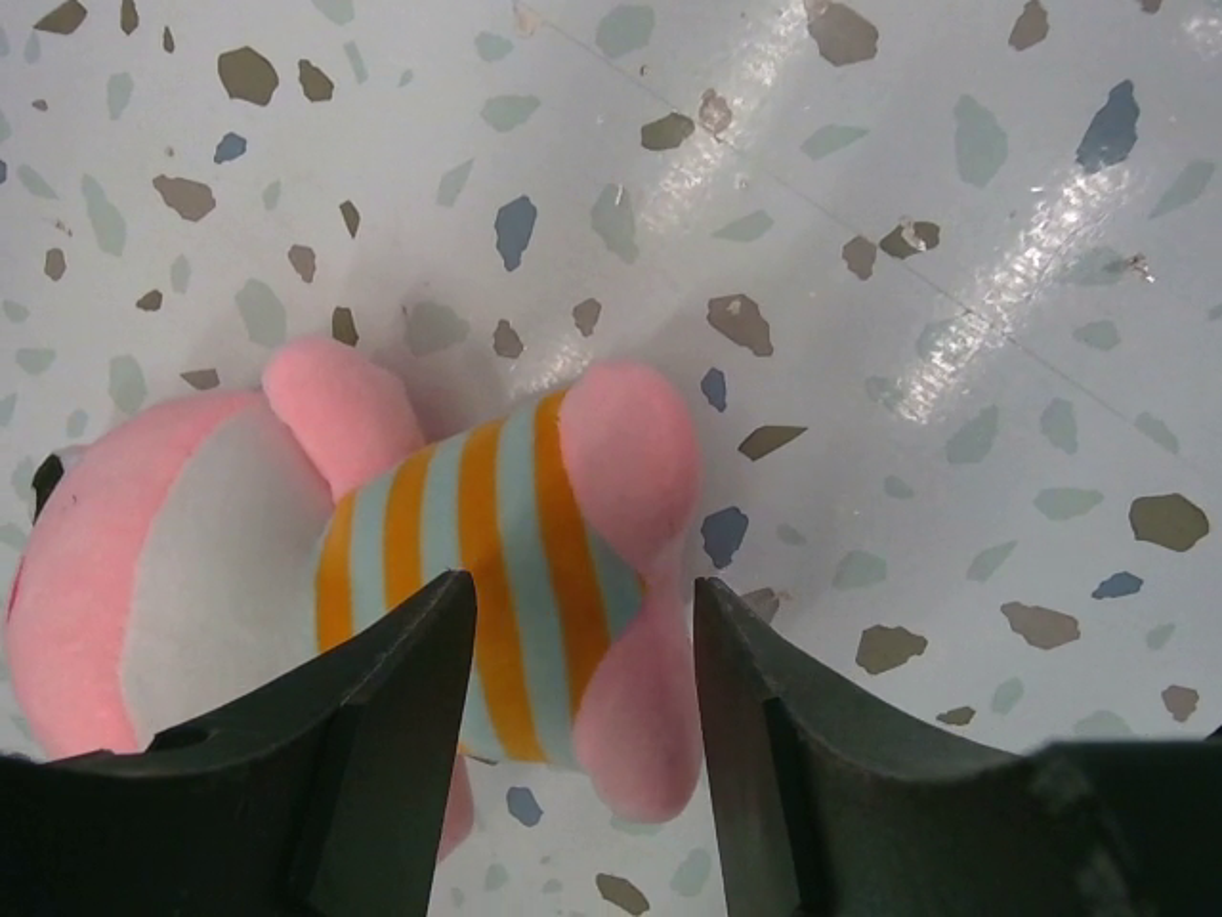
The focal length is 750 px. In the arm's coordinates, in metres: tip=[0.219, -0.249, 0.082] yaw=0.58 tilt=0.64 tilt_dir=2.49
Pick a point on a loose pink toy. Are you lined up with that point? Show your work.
Loose pink toy: at (478, 554)
Going straight down, the gripper lands at: (589, 576)
Error right in the picture ≈ -0.024 m
Error up in the picture ≈ 0.003 m
Picture right, in the arm's axes = (cos(yaw), sin(yaw)) = (cos(0.58), sin(0.58)) = (0.836, 0.548)
Picture up, in the arm's axes = (-sin(yaw), cos(yaw)) = (-0.548, 0.836)
Move = error right × picture right + error up × picture up = -0.024 × (0.836, 0.548) + 0.003 × (-0.548, 0.836) = (-0.022, -0.011) m
Target = tip + move = (0.219, -0.249) + (-0.022, -0.011) = (0.197, -0.260) m
Length of the move = √((-0.022)² + (-0.011)²) = 0.025 m
Lined up (within 0.02 m)? 0.025 ≥ 0.02, so no
